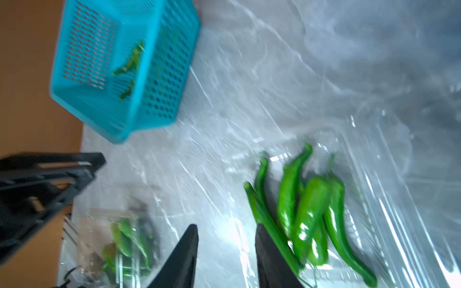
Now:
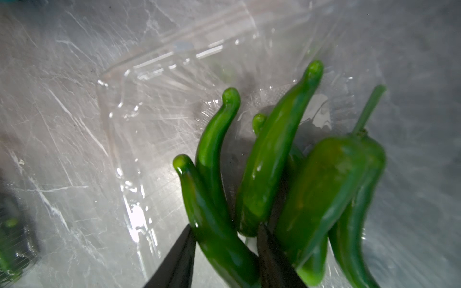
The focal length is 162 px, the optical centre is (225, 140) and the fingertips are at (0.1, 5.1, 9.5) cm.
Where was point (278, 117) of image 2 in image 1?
[291, 170]
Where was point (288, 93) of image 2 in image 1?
[296, 158]
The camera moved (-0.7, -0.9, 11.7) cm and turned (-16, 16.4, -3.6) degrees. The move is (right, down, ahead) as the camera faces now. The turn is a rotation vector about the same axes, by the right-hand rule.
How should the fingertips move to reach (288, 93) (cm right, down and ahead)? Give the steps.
In image 1: (296, 158)
Lens distortion: small
Corrected for the turn = (296, 158) rotated by (16, -16.4, 3.6) degrees = (246, 115)
Disparity in x = 246 - 288 = -42 px
Pixels from centre = 246 - 225 = 21 px
Depth = (focal length × move right - pixels from centre × move ahead) / disparity = (162 × (-0.7) - 21 × 11.7) / (-42) = (-113.4 - 245.7) / (-42) = -359.1 / (-42) = 8.6 cm
Right of the camera = (x - centre x) × depth / focal length = (288 - 225) × 8.6 / 162 = 3.3 cm
Down from the camera = (y - centre y) × depth / focal length = (93 - 140) × 8.6 / 162 = -2.5 cm
From the fingertips = (right, down, depth) - fingertips = (3.3, -2.5, 8.6) - (0.1, 5.1, 9.5) = (3.2, -7.6, -0.9) cm
Between the fingers? no
